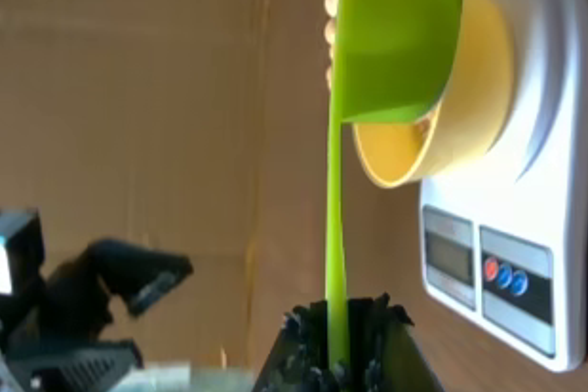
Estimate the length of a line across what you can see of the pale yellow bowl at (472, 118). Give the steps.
Physical size ≈ 10.2 cm
Opposite edges: (381, 185), (508, 33)
Size in pixels = √((508 − 381)² + (185 − 33)²) = 198 px
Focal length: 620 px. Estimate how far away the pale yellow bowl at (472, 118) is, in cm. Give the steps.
Depth = focal length × physical size ÷ size in pixels = 620 × 10.2 ÷ 198 = 31.9 cm
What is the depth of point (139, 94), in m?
1.06
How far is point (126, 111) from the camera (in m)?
1.05
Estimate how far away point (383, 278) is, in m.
0.54
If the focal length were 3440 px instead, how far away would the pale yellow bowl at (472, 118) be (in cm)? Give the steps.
Depth = focal length × physical size ÷ size in pixels = 3440 × 10.2 ÷ 198 = 177.2 cm
